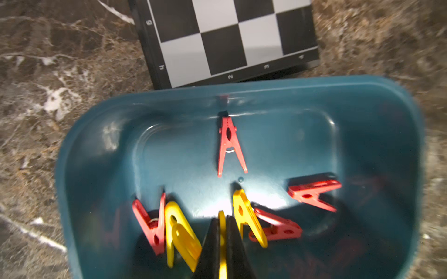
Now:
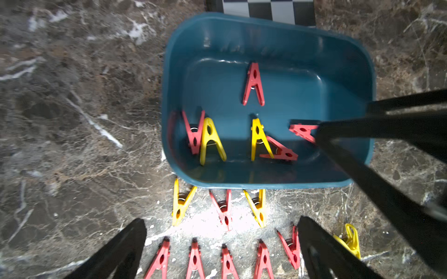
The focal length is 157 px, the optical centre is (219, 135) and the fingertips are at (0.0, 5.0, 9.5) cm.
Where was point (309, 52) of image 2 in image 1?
[310, 96]
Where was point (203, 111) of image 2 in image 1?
[163, 195]
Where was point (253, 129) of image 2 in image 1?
[235, 209]
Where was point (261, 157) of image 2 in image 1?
[251, 240]
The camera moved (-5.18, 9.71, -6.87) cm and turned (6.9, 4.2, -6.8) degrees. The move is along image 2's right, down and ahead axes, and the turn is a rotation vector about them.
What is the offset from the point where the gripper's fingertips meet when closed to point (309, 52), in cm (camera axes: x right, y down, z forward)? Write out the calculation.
Match in image 1: (310, 96)
Lens distortion: small
With the camera's turn undone = (310, 96) rotated by (-6.9, -4.2, 6.8) degrees = (296, 126)
Shift in y = 126 - 52 = 74 px
Pixels from centre = 126 - 135 = -9 px
Depth = (focal length * move down - pixels from centre * move ahead) / shift = (157 * 9.71 - (-9) * (-6.87)) / 74 = (1524.47 - 61.83) / 74 = 1462.64 / 74 = 19.8 cm
Right of the camera: about 11.5 cm
Down from the camera: about -9.8 cm
Offset = (right, down, depth) - fingertips = (11.5, -9.8, 19.8) - (0.0, 5.0, 9.5) = (11.5, -14.8, 10.3) cm
Between the fingers? no
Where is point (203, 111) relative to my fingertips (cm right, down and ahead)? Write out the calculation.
Match in image 1: (163, 195)
Lens distortion: small
With the camera's turn undone = (163, 195) rotated by (-6.9, -4.2, 6.8) degrees = (138, 212)
Shift in y = 212 - 111 = 101 px
Pixels from centre = 212 - 135 = 77 px
Depth = (focal length * move down - pixels from centre * move ahead) / shift = (157 * 9.71 - 77 * (-6.87)) / 101 = (1524.47 - (-528.99)) / 101 = 2053.46 / 101 = 20.3 cm
Right of the camera: about -2.0 cm
Down from the camera: about -2.9 cm
Offset = (right, down, depth) - fingertips = (-2.0, -2.9, 20.3) - (0.0, 5.0, 9.5) = (-2.0, -7.9, 10.8) cm
Between the fingers? no
